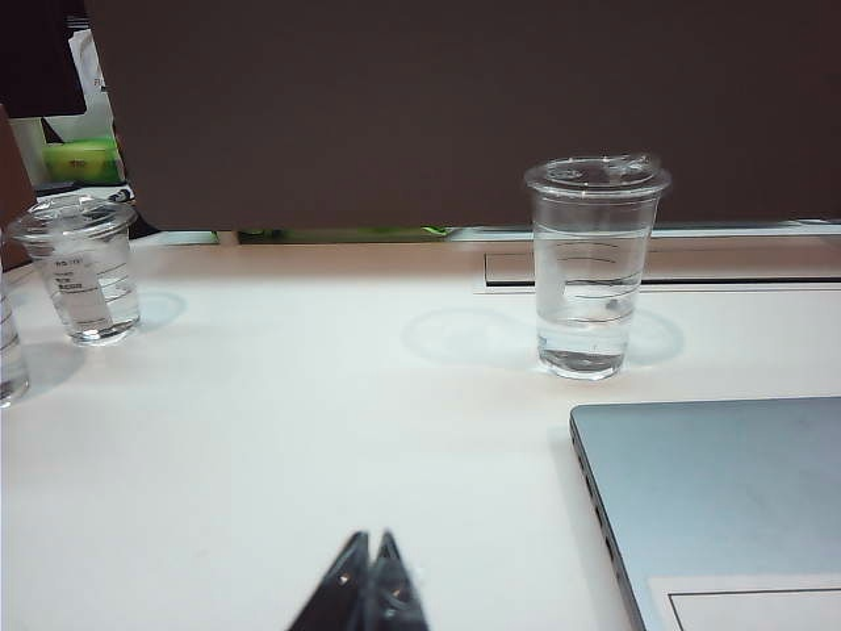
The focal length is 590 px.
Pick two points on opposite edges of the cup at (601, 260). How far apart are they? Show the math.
True size ≈ 15.8 cm
Endpoints: (595, 156), (609, 375)
Apparent size = √((609 − 595)² + (375 − 156)²) = 219 px
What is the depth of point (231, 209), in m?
0.719
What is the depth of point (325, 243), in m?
0.736
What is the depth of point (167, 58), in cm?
63.8
